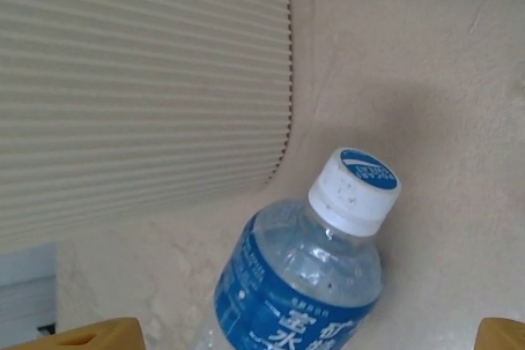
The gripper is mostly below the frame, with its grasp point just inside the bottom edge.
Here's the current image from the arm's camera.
How far should the end effector advance along its axis to be level with the smooth white cap @ [353, 194]? Roughly is fine. Answer: Around 7cm to go.
How far should the end effector advance along its axis to be level with the Pocari Sweat bottle @ [300, 284]? Roughly is fine. Answer: Around 6cm to go.
So is the smooth white cap @ [353, 194] left of the fingers, or right of them? Answer: Right, judging by the image.
